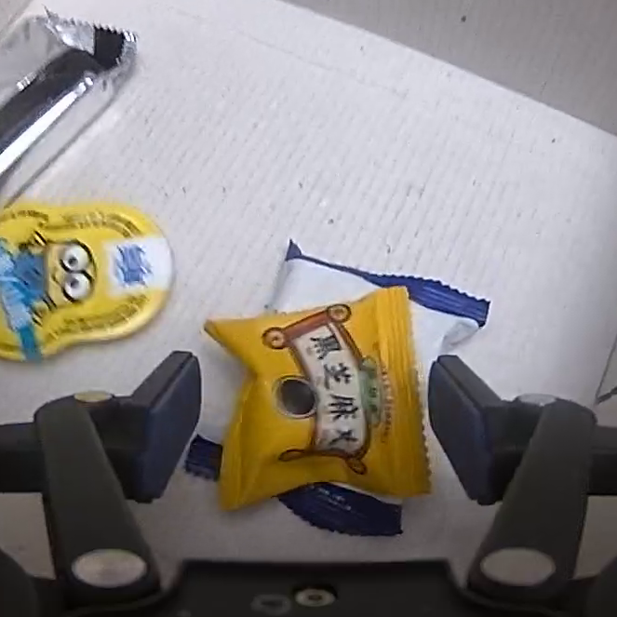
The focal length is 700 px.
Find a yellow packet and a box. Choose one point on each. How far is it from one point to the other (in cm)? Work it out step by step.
Yellow packet: at (328, 398), depth ≈ 16.8 cm
Box: at (436, 37), depth ≈ 25.3 cm
Difference across the image ≈ 11.9 cm
Depth difference = 25.3 − 16.8 = 8.5 cm
Total distance = √(difference across the image² + depth difference²) = √(11.9² + 8.5²) = 14.6 cm
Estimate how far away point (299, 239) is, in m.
0.230
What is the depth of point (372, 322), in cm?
18.0
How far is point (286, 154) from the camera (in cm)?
24.5
